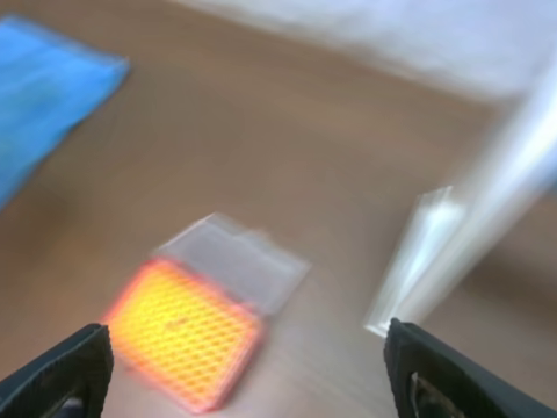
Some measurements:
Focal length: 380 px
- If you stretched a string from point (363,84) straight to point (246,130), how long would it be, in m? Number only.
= 0.16
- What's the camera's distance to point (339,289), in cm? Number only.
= 38
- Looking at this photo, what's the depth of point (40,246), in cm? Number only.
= 43
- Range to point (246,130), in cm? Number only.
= 48
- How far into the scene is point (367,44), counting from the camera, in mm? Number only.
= 515
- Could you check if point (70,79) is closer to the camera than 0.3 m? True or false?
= False
